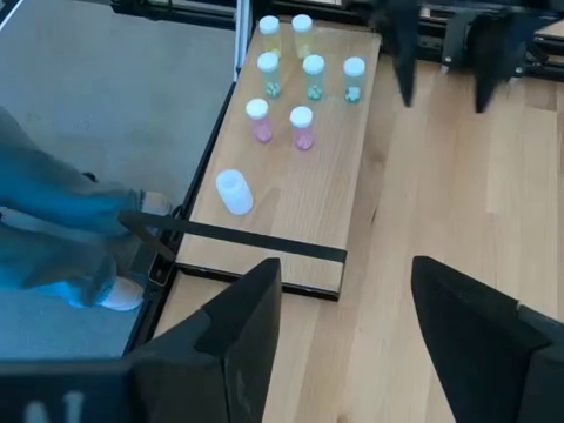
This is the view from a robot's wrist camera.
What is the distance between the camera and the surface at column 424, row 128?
The camera is 55.1cm from the surface at column 424, row 128.
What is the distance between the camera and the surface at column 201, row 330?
The camera is 6.5cm from the surface at column 201, row 330.
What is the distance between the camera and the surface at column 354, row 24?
The camera is 60.5cm from the surface at column 354, row 24.
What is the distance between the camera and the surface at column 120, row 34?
The camera is 194.9cm from the surface at column 120, row 34.
